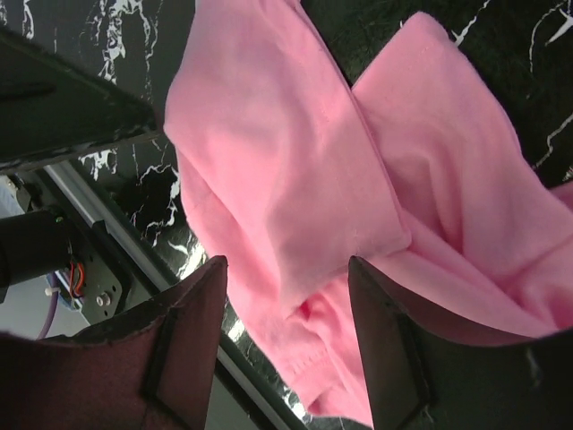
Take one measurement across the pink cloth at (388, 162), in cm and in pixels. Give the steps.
True span ≈ 16.6 cm
Endpoints: (216, 254), (498, 104)
Span in the image = √((498 - 216)² + (254 - 104)²) = 319 px
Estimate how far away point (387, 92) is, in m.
0.15
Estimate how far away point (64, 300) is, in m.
0.41
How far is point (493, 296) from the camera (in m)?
0.13
